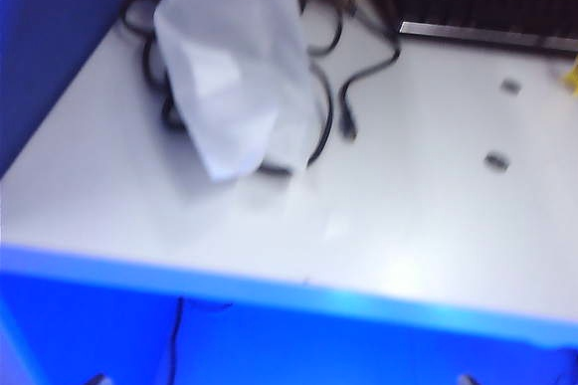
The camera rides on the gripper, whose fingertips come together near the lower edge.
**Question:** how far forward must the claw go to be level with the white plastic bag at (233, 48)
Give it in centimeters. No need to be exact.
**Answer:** approx. 28 cm

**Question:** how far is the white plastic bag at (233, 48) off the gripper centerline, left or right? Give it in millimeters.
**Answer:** left 61 mm

